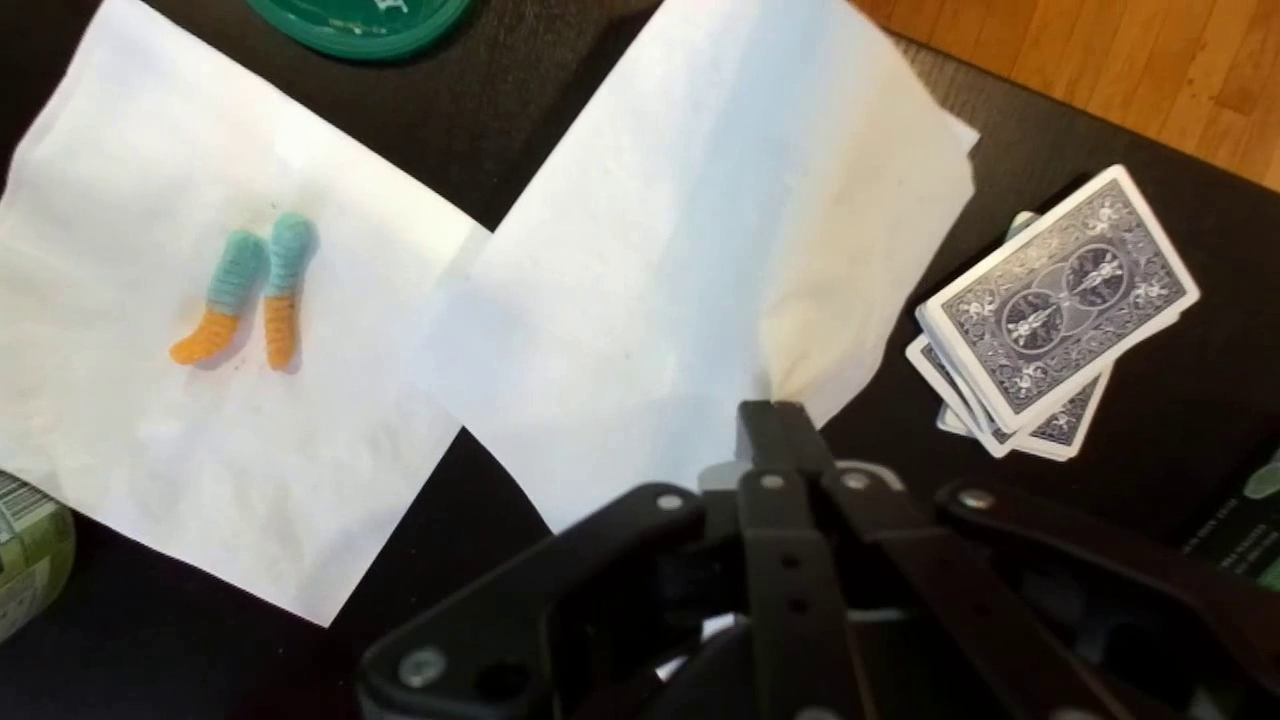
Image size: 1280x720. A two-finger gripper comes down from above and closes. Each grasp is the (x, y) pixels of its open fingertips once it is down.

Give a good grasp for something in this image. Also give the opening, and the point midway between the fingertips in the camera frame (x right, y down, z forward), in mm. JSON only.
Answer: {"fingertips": [[974, 233], [1109, 381]], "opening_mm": 90, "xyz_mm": [161, -22, 296]}

